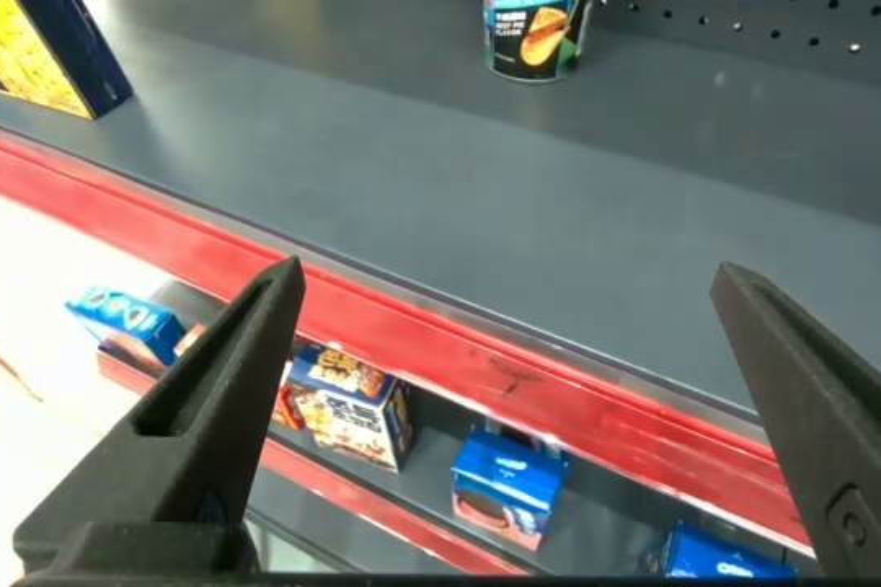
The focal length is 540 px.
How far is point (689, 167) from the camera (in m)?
0.341
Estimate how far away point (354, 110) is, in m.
0.367
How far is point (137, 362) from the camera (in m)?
0.663
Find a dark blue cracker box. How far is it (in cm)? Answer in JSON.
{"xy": [506, 475], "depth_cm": 46.0}
